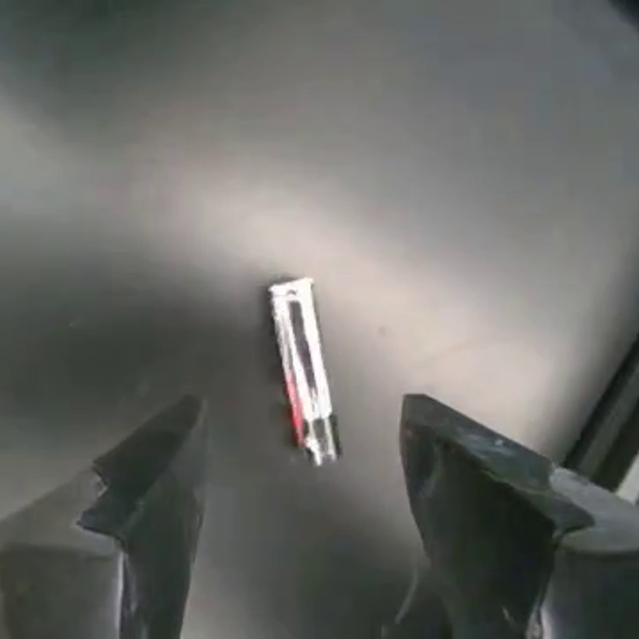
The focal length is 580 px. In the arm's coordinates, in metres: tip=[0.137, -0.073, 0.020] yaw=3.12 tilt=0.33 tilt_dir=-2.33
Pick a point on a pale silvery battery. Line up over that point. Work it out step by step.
Pale silvery battery: pixel (293, 293)
Going straight down, the gripper lands at: (262, 388)
Gap right in the image ≈ 0.008 m
Gap up in the image ≈ 0.023 m
Image right, in the arm's axes = (cos(yaw), sin(yaw)) = (cos(3.12), sin(3.12)) = (-1.000, 0.022)
Image up, in the arm's axes = (-sin(yaw), cos(yaw)) = (-0.022, -1.000)
Move = gap right × image right + gap up × image up = 0.008 × (-1.000, 0.022) + 0.023 × (-0.022, -1.000) = (-0.009, -0.023) m
Target = tip + move = (0.137, -0.073) + (-0.009, -0.023) = (0.128, -0.096) m
Length of the move = √((-0.009)² + (-0.023)²) = 0.025 m
Already lined up (within 0.02 m)? 0.025 ≥ 0.02, so no
